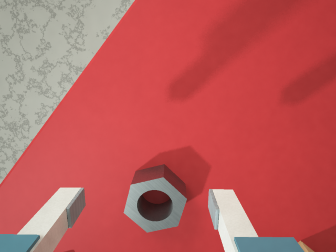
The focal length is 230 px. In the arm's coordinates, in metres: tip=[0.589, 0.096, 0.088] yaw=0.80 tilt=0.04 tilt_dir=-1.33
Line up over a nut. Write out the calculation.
Nut: pixel (153, 212)
Spot straight below the gripper: (155, 153)
Offset right in the picture ≈ -0.001 m
Offset up in the picture ≈ -0.041 m
Picture right, in the arm's axes = (cos(yaw), sin(yaw)) = (cos(0.80), sin(0.80)) = (0.697, 0.717)
Picture up, in the arm's axes = (-sin(yaw), cos(yaw)) = (-0.717, 0.697)
Move = offset right × picture right + offset up × picture up = -0.001 × (0.697, 0.717) + (-0.041) × (-0.717, 0.697) = (0.029, -0.029) m
Goal = tip + move = (0.589, 0.096) + (0.029, -0.029) = (0.618, 0.067) m
Length of the move = √(0.029² + (-0.029)²) = 0.041 m
Lined up already (within 0.02 m)? 0.041 ≥ 0.02, so no
